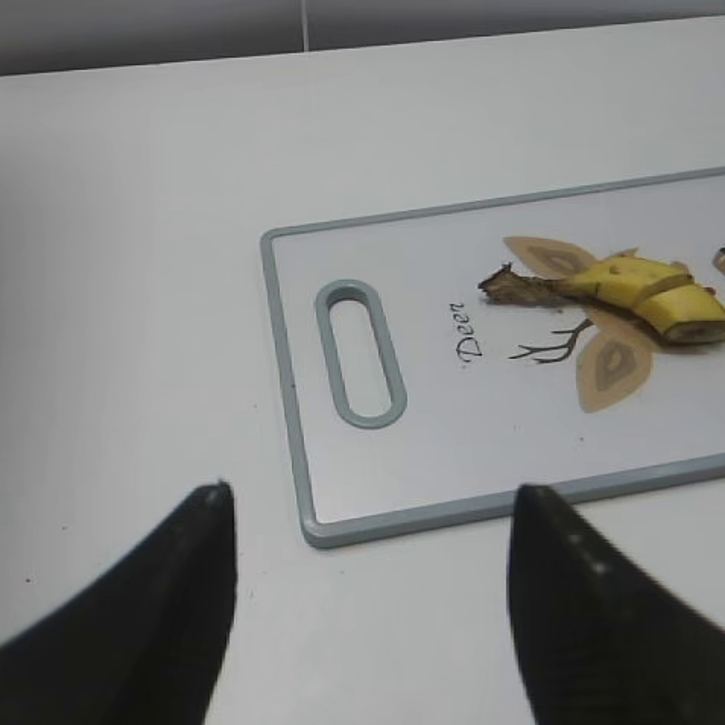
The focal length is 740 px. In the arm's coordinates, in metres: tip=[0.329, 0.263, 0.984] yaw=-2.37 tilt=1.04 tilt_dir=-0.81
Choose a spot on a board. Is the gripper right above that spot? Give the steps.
Board: at (453, 424)
Spot straight below the gripper: below the image
Error right in the image ≈ 0.053 m
Error up in the image ≈ 0.166 m
Image right, in the arm's axes = (cos(yaw), sin(yaw)) = (cos(-2.37), sin(-2.37)) = (-0.717, -0.697)
Image up, in the arm's axes = (-sin(yaw), cos(yaw)) = (0.697, -0.717)
Move = error right × image right + error up × image up = 0.053 × (-0.717, -0.697) + 0.166 × (0.697, -0.717) = (0.078, -0.156) m
Goal = tip + move = (0.329, 0.263) + (0.078, -0.156) = (0.407, 0.107) m
Distance to move = √(0.078² + (-0.156)²) = 0.174 m
Lined up (within 0.02 m)? 0.174 ≥ 0.02, so no
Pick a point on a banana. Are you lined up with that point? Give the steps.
Banana: at (655, 289)
Spot straight below the gripper: below the image
Error right in the image ≈ 0.169 m
Error up in the image ≈ 0.241 m
Image right, in the arm's axes = (cos(yaw), sin(yaw)) = (cos(-2.37), sin(-2.37)) = (-0.717, -0.697)
Image up, in the arm's axes = (-sin(yaw), cos(yaw)) = (0.697, -0.717)
Move = error right × image right + error up × image up = 0.169 × (-0.717, -0.697) + 0.241 × (0.697, -0.717) = (0.047, -0.291) m
Goal = tip + move = (0.329, 0.263) + (0.047, -0.291) = (0.376, -0.028) m
Distance to move = √(0.047² + (-0.291)²) = 0.295 m
Lined up (within 0.02 m)? 0.295 ≥ 0.02, so no
